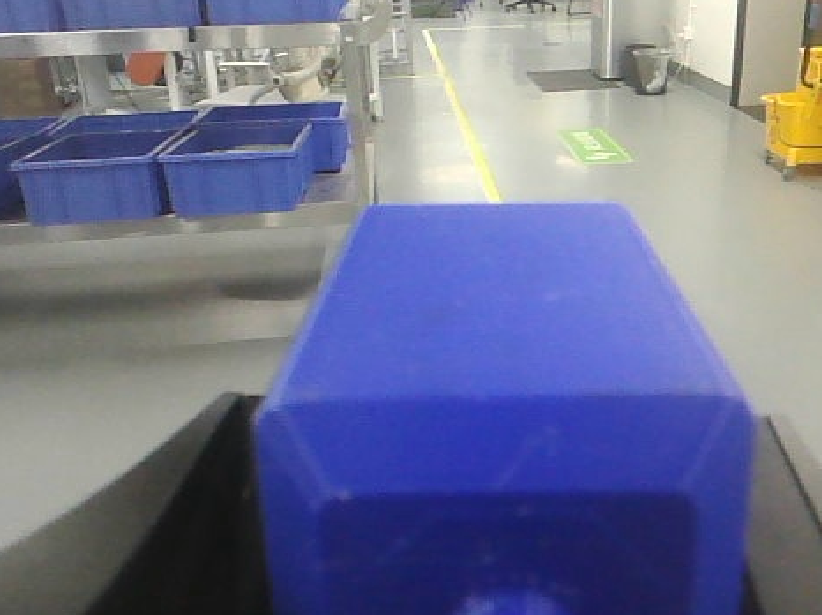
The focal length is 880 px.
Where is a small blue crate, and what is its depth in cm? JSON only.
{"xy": [235, 168], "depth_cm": 227.7}
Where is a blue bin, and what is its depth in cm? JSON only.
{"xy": [505, 423], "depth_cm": 7.7}
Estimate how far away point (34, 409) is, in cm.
213.3
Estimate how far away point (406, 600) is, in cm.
7.7
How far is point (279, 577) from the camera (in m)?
0.083
